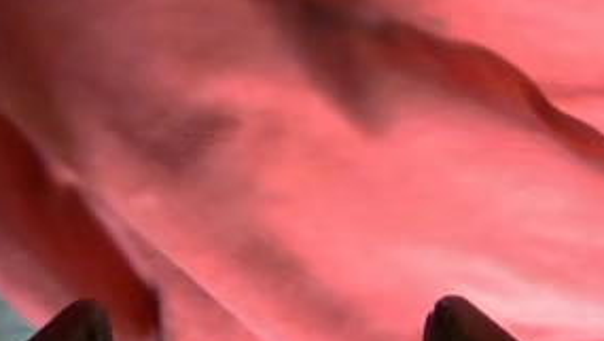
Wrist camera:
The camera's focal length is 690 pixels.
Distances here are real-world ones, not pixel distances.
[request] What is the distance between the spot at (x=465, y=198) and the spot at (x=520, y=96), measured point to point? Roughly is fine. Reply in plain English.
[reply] Around 3 cm, point to point.
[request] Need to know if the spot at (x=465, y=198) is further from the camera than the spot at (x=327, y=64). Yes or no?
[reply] yes
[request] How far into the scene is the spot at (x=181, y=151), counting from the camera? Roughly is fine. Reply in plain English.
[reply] I'd estimate 14 cm.
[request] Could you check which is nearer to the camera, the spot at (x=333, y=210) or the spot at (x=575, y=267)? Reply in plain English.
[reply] It's the spot at (x=333, y=210).
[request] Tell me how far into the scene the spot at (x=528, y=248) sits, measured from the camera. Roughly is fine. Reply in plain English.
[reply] It's about 18 cm away.
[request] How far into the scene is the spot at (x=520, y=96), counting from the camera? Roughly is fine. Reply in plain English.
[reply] Approximately 16 cm.
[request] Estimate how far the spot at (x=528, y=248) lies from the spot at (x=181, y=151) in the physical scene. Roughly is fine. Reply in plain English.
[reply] It's about 9 cm.
